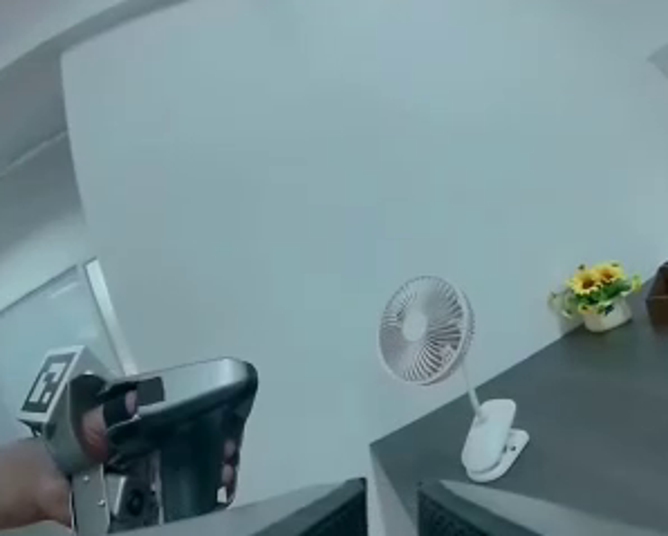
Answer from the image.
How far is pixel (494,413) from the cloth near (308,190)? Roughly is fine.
I can't find the cloth in this picture.
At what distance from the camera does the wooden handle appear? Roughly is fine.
I can't find the wooden handle in this picture.
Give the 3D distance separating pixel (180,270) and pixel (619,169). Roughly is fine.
144 centimeters
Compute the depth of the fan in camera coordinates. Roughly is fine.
About 42 centimeters.
